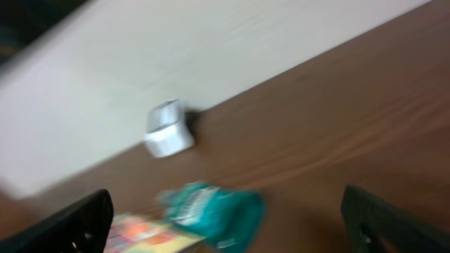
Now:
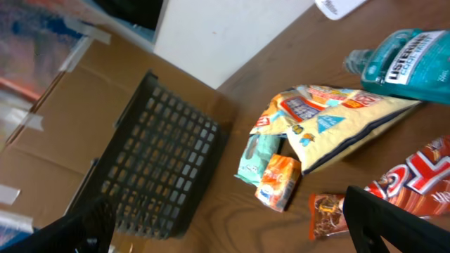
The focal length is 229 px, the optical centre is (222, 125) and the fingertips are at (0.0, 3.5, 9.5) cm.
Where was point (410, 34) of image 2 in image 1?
[195, 187]
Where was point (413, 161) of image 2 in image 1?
out of view
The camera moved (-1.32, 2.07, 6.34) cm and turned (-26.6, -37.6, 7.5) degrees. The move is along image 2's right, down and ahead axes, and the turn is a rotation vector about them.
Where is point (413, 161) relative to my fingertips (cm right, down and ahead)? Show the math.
Same point in image 1: out of view, so can't triangulate
Depth by eye ≈ 16.6 cm
Right of the camera ≈ 14.0 cm
Down from the camera ≈ 2.6 cm
From the fingertips = (right, down, depth) - fingertips = (14.0, 2.6, 16.6) - (0.0, 3.5, 9.5) = (14.0, -0.9, 7.1) cm
Between the fingers? no
